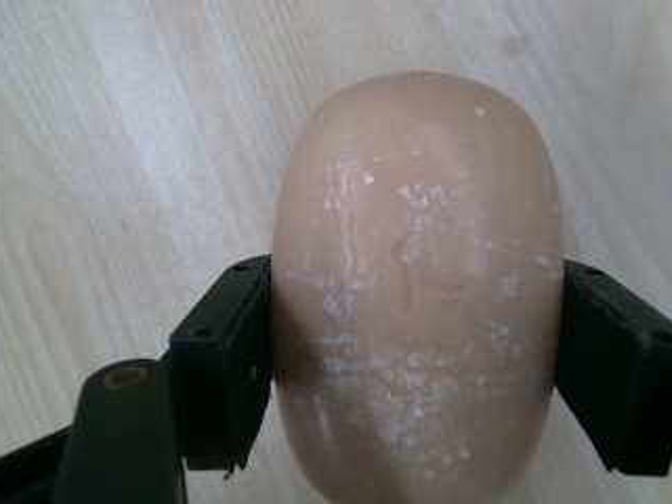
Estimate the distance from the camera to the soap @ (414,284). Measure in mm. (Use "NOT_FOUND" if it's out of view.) 68
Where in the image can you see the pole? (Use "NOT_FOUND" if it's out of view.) NOT_FOUND
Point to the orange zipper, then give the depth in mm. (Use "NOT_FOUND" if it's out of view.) NOT_FOUND
